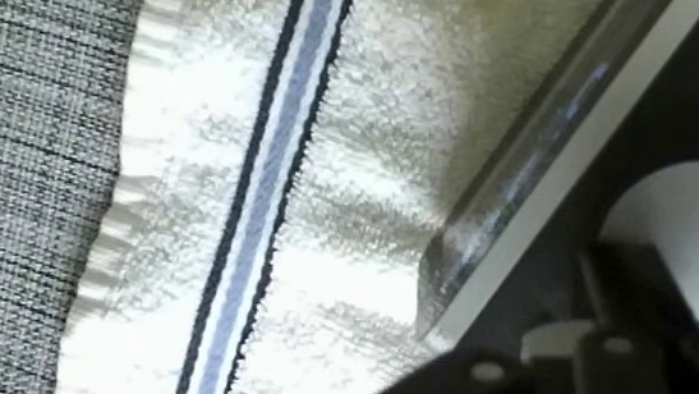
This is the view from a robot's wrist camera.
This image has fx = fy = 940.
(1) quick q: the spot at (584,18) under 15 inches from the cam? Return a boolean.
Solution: True
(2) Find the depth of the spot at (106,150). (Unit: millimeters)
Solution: 276 millimeters
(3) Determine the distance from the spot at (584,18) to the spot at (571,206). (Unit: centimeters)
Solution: 7.2 centimeters
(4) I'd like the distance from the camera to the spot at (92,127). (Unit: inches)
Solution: 10.8 inches
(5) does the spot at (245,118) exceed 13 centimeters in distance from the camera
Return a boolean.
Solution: True
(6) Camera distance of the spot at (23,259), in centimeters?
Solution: 28.7 centimeters
